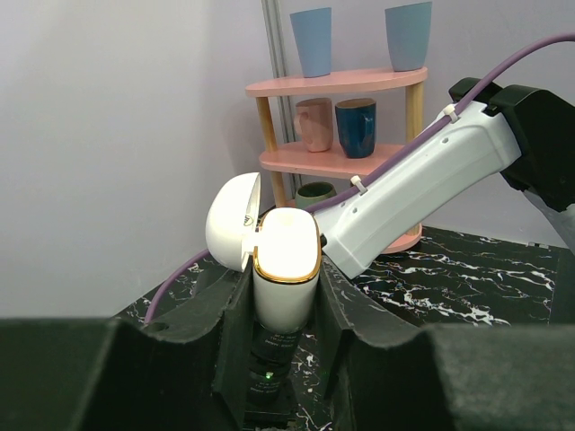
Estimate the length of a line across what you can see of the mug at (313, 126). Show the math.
Physical span ~ 11.7 cm
Edges: (312, 99), (314, 151)
Apparent span = sqrt((314 - 312)**2 + (151 - 99)**2) = 52 px
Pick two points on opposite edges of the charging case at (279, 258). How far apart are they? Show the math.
Physical span ~ 5.4 cm
Edges: (225, 184), (312, 304)
Apparent span = sqrt((312 - 225)**2 + (304 - 184)**2) = 148 px
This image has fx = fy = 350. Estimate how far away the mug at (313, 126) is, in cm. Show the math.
Distance from the camera = focal length * physical span / apparent span = 350 * 11.7 / 52 = 78.7 cm
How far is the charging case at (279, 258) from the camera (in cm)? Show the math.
Distance from the camera = focal length * physical span / apparent span = 350 * 5.4 / 148 = 12.8 cm
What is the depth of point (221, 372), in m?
0.067
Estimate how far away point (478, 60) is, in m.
0.684
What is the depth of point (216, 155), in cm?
86.0
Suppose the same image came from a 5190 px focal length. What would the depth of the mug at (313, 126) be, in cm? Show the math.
Distance from the camera = focal length * physical span / apparent span = 5190 * 11.7 / 52 = 1167.7 cm
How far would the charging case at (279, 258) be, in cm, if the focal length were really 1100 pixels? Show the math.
Distance from the camera = focal length * physical span / apparent span = 1100 * 5.4 / 148 = 40.1 cm
